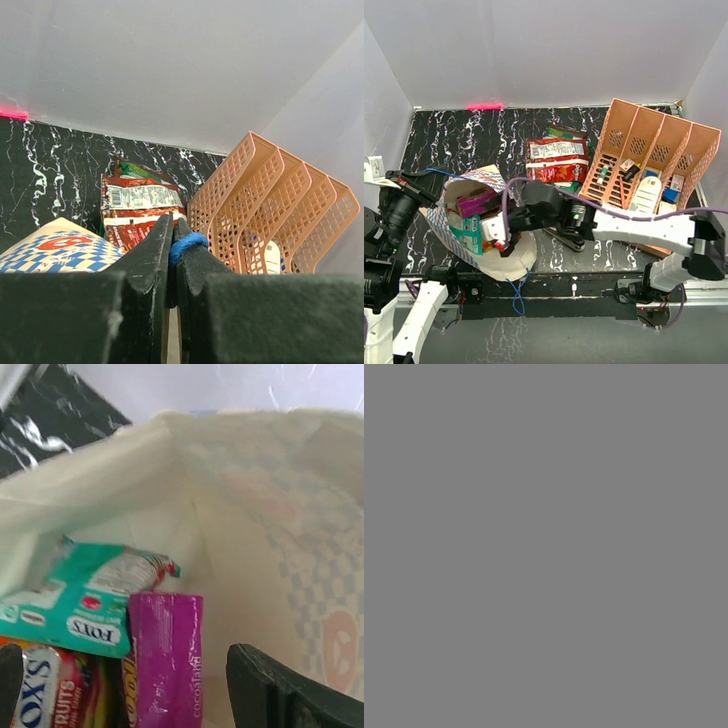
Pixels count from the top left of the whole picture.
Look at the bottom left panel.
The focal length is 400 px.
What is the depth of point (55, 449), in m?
0.45
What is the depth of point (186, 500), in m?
0.37
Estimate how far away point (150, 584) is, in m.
0.36
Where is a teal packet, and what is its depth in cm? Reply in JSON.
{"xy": [80, 601], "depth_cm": 32.2}
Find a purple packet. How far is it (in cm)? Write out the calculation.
Pixel: (166, 677)
Opposite edges: (134, 685), (200, 684)
Apparent size = √((200 - 134)² + (685 - 684)²) = 66 px
True size ≈ 4.7 cm
Depth = focal length · true size / apparent size = 400 · 4.7 / 66 = 28.5 cm
